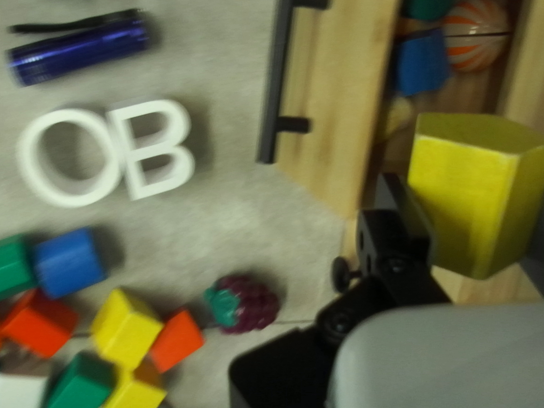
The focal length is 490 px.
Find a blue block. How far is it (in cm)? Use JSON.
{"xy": [68, 267], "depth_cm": 34.7}
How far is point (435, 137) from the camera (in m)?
0.14
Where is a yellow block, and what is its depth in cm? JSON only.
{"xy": [483, 158], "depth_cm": 12.9}
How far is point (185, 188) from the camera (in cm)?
39.0
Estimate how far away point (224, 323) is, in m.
0.39
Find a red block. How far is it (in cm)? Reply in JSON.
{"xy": [41, 320], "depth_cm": 34.9}
